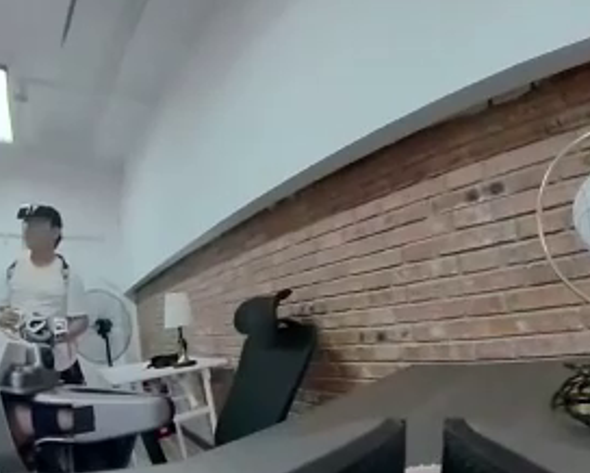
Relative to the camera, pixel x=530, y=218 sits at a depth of 62.4 centimetres.
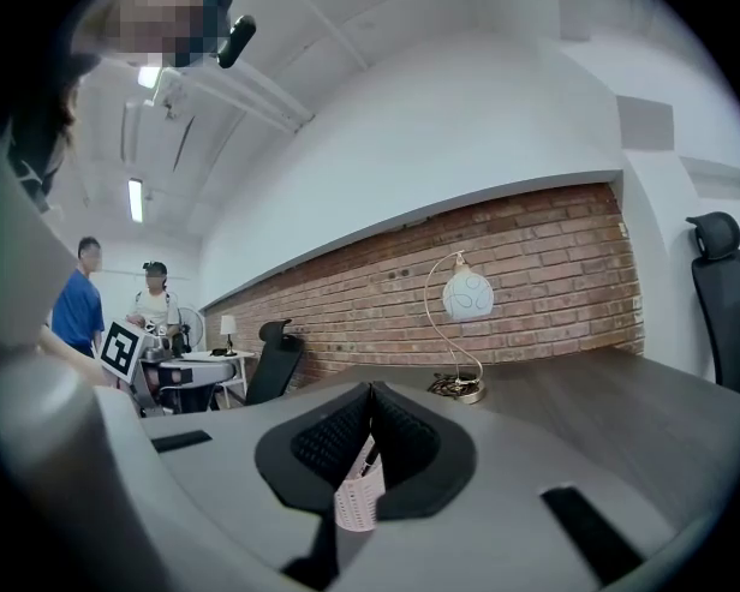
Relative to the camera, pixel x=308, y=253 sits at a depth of 107.8 centimetres.
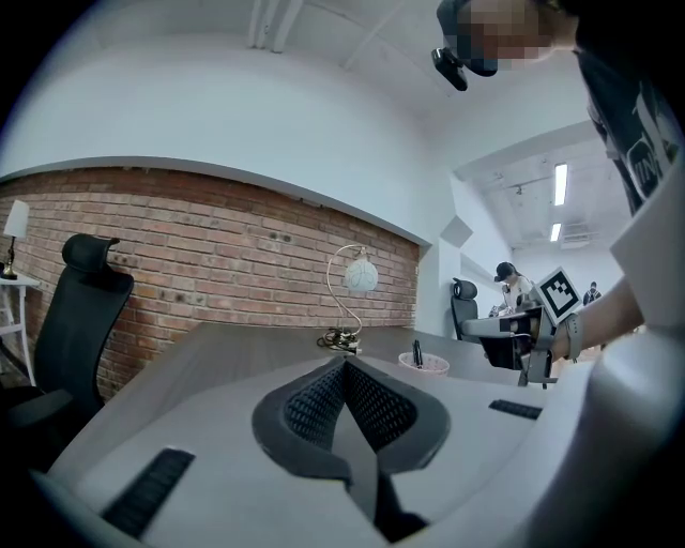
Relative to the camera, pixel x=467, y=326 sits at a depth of 21.1 centimetres.
